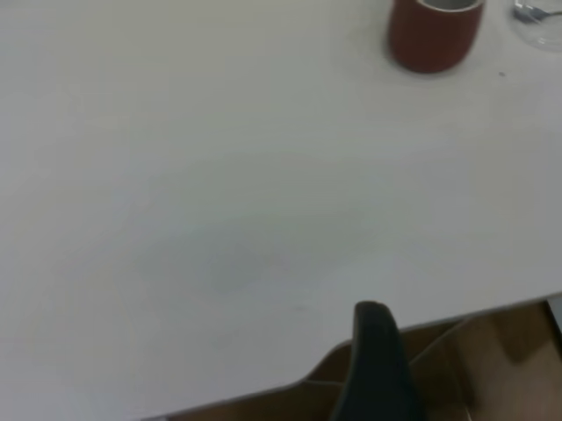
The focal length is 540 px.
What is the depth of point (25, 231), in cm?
48.6
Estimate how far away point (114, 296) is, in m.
0.46
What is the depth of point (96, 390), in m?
0.43
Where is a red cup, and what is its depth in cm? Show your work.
Location: (435, 36)
Edge pixels: (387, 36), (475, 36)
Apparent span = 475 − 387 = 88 px
Real span ≈ 8.7 cm
Distance = focal length × real span ÷ apparent span = 540 × 8.7 ÷ 88 = 53.4 cm
